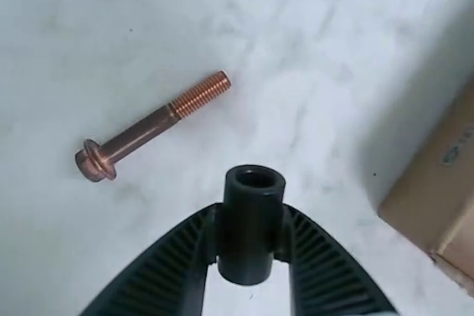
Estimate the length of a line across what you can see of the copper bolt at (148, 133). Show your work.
Physical span ≈ 6.3 cm
Edge pixels: (80, 169), (210, 101)
Span in pixels = √((210 - 80)² + (169 - 101)²) = 147 px
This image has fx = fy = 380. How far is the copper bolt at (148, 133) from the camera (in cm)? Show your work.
Depth = focal length × physical span / span in pixels = 380 × 6.3 / 147 = 16.3 cm
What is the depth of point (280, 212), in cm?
12.4
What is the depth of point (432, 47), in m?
0.176
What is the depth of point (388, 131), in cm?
17.8
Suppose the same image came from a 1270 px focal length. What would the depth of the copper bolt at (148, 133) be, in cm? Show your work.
Depth = focal length × physical span / span in pixels = 1270 × 6.3 / 147 = 54.4 cm
